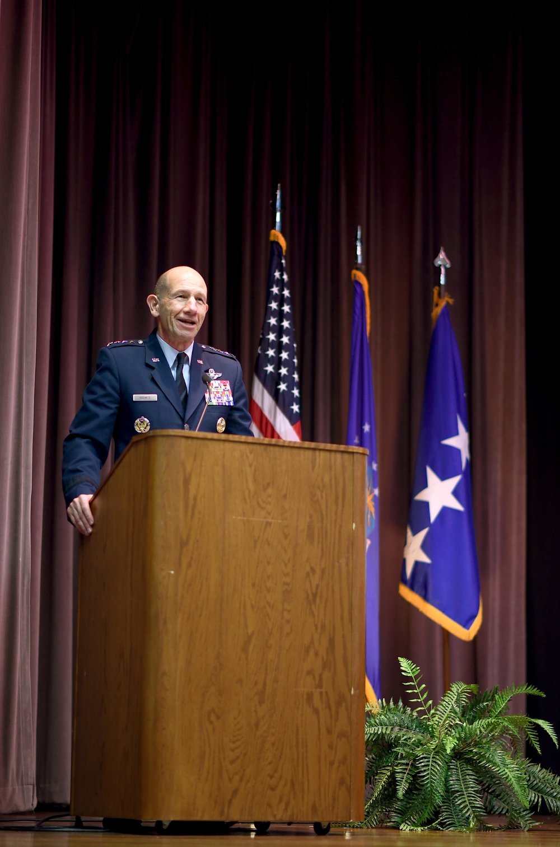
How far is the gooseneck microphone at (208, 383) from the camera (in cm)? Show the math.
Edges: (205, 372), (198, 431)
True size across the view ≈ 15.1 cm
Size in pixels = √((205 - 198)² + (431 - 372)²) = 59 px
Focal length ≈ 2100 px
Depth = focal length × true size / size in pixels = 2100 × 15.1 / 59 = 537.5 cm
